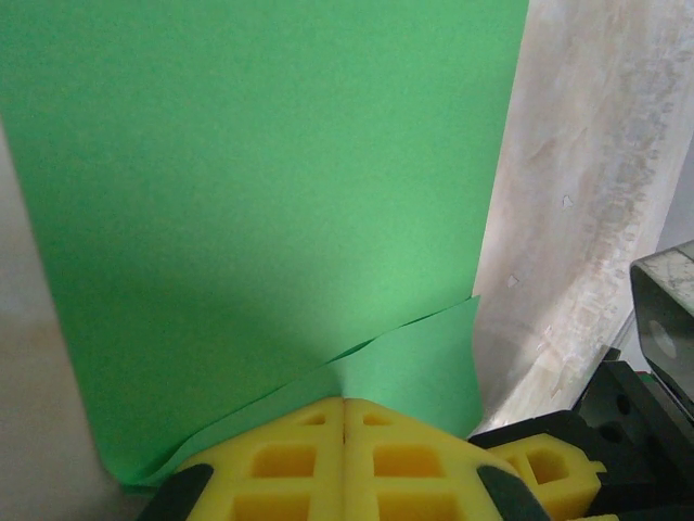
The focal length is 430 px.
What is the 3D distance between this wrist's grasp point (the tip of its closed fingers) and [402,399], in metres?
0.027

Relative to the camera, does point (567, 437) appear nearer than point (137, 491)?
No

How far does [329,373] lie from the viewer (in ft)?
0.290

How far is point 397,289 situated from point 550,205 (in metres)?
0.100

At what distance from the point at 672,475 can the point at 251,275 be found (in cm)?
13.3

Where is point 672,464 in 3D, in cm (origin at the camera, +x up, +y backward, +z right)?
(-5.7, -12.0, 9.4)

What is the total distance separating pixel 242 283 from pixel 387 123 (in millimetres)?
41

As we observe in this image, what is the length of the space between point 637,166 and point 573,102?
16.9 cm

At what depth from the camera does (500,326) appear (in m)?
0.161

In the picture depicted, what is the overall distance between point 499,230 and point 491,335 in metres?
0.044

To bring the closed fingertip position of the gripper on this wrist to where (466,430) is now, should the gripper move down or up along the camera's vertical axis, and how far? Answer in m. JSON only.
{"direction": "down", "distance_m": 0.028}

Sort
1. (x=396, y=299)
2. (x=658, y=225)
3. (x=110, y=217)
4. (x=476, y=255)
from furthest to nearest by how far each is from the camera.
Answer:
(x=658, y=225) → (x=476, y=255) → (x=396, y=299) → (x=110, y=217)

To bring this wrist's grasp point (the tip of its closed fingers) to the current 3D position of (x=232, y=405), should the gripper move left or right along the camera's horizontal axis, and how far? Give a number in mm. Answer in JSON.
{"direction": "left", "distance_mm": 19}

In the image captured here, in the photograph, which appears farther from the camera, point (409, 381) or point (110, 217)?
point (409, 381)

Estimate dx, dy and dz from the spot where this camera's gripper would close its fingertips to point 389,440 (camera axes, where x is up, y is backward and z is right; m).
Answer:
(0.004, 0.021, 0.008)

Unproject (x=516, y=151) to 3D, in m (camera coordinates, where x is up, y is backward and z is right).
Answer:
(0.034, -0.127, 0.053)

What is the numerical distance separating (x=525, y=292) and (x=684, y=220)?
55.1cm

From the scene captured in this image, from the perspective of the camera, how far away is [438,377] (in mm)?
128

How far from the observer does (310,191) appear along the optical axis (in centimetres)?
7.1

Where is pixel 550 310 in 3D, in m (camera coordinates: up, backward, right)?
(-0.023, -0.213, 0.106)

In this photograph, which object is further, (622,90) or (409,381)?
(622,90)

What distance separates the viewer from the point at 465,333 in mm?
135

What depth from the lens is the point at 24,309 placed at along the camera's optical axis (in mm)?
45

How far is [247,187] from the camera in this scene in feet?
0.201

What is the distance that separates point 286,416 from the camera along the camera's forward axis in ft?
0.266

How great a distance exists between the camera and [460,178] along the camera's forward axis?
0.106 meters

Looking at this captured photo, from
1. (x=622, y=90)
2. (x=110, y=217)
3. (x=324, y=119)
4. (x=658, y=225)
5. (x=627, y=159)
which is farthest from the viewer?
(x=658, y=225)
